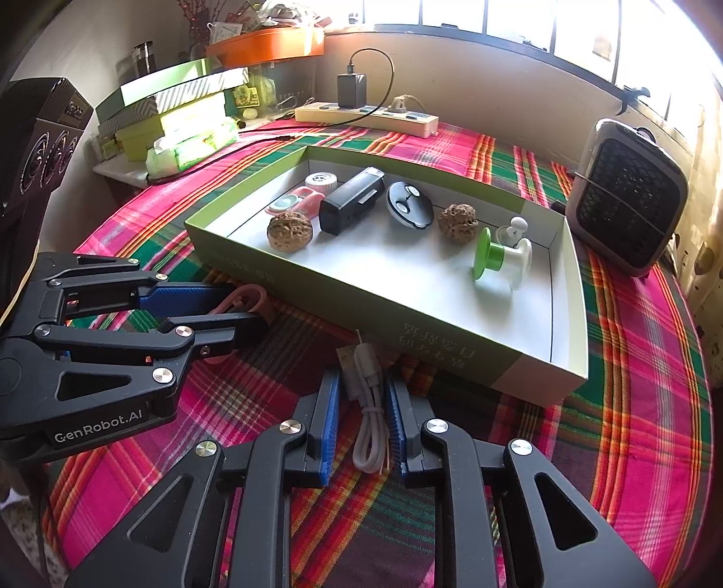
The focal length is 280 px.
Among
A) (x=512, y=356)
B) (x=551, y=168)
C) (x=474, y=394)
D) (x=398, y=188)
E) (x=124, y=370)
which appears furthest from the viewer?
(x=551, y=168)

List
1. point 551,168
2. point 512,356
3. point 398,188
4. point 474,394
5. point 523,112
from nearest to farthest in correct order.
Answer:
point 512,356 < point 474,394 < point 398,188 < point 551,168 < point 523,112

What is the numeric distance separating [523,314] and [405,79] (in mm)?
575

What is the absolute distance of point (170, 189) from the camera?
272mm

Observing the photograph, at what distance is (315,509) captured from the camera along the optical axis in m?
0.09

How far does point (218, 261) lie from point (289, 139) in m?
0.28

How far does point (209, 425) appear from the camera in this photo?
0.11 metres

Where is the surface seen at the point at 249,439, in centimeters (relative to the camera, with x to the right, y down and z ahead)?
(-4.9, 6.1, 10.8)

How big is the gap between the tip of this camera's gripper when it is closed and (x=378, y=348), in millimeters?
18

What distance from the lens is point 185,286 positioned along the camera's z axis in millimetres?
123

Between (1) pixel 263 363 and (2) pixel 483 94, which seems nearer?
(1) pixel 263 363

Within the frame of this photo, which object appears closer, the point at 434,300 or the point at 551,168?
the point at 434,300

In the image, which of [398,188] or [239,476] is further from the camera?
[398,188]

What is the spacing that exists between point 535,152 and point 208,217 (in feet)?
1.91

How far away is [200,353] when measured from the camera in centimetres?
10.0

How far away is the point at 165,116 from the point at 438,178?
44.5 centimetres

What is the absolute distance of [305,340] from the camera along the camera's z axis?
0.14 meters

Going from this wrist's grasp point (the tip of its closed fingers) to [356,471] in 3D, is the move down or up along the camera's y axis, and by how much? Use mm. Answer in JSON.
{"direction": "down", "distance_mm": 34}

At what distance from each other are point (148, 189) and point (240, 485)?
0.41 m

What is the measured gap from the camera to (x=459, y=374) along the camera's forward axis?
0.13 m

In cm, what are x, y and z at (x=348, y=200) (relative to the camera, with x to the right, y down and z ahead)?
(-0.7, -7.0, 18.0)

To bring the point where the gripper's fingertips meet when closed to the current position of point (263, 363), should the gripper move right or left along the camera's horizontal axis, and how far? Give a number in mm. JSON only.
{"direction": "left", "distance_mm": 50}

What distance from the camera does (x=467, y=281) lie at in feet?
0.55

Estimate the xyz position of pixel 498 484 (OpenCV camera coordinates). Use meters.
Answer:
(0.040, 0.053, 0.061)

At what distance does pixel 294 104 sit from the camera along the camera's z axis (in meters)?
0.52

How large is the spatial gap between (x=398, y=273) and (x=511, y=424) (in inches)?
4.29

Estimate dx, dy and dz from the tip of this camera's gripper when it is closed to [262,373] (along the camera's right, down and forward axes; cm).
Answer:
(-4.9, -0.2, 0.0)
